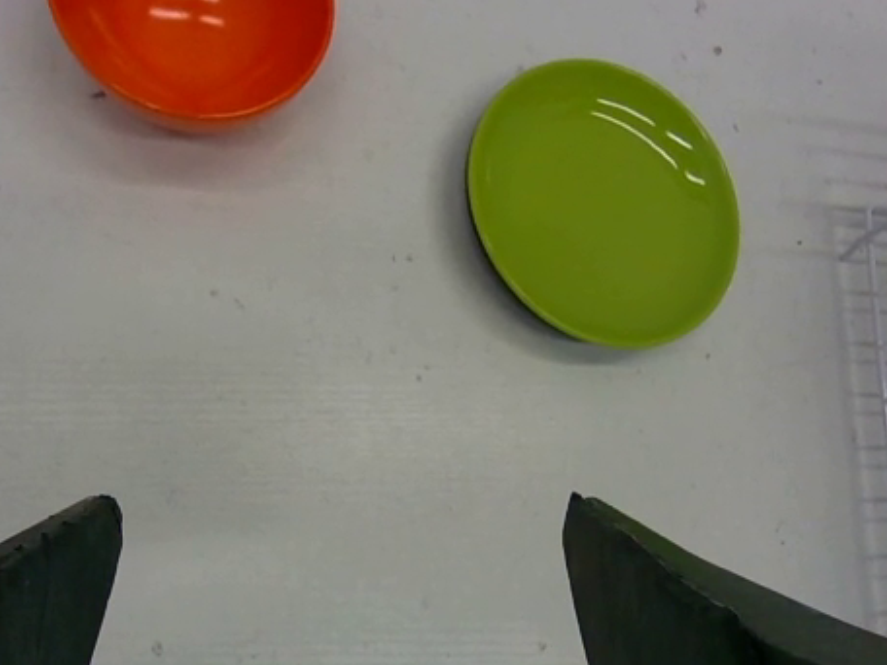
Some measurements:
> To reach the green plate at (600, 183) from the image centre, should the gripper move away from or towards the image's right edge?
towards
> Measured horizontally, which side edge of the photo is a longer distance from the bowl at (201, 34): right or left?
right
